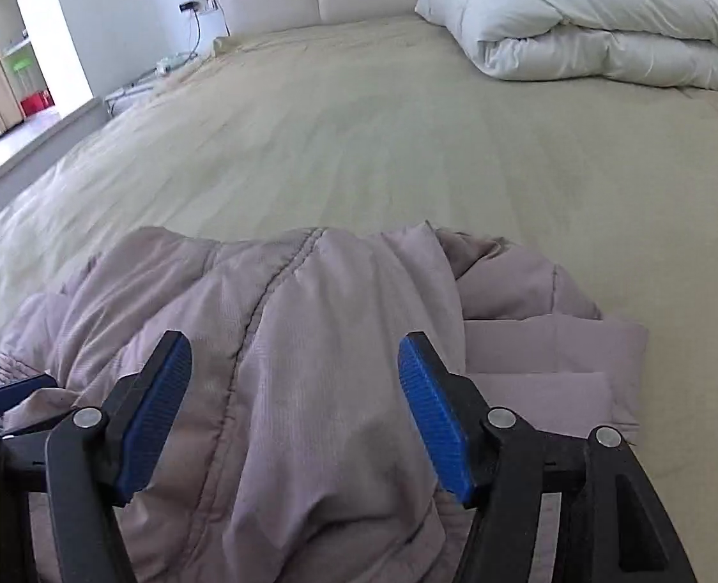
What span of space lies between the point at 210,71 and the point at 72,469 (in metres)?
1.254

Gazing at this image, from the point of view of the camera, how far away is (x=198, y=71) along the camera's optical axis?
1053mm

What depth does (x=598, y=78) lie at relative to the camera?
1.928ft

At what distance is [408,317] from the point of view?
180 millimetres

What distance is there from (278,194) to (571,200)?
0.322 m

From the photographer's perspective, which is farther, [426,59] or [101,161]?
[426,59]

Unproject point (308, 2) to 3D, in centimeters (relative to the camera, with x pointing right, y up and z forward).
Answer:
(-15.7, 110.3, 121.5)

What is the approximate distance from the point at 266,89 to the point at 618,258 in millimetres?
750

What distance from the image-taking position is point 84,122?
52.54 inches

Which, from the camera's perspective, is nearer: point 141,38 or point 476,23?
point 476,23

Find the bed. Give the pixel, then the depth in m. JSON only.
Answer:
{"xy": [371, 135], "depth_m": 0.513}

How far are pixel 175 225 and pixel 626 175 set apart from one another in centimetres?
53.3

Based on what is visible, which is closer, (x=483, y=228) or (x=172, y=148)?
(x=483, y=228)

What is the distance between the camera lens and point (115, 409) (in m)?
0.071

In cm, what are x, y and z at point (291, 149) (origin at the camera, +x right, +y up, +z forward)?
(-9.1, 19.6, 51.5)

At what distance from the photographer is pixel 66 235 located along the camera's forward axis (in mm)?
424

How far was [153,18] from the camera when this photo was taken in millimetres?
1389

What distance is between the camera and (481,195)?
1.255 ft
